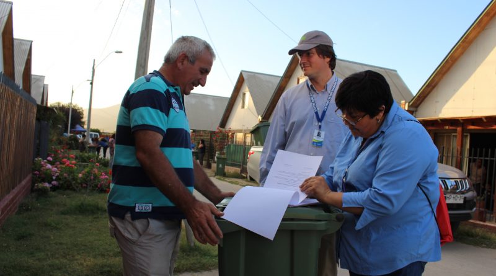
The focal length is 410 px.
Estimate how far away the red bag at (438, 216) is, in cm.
208.4
